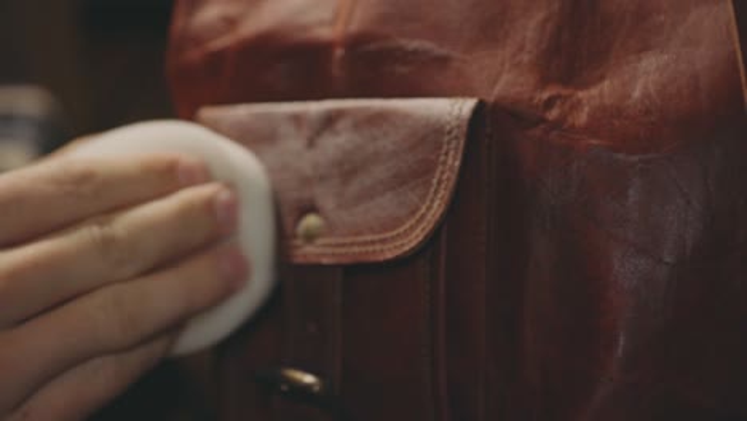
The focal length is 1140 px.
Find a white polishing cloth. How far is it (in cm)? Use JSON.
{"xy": [249, 212], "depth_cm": 39.4}
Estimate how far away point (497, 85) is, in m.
0.352
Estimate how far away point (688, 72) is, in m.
0.327
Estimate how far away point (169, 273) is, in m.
0.381
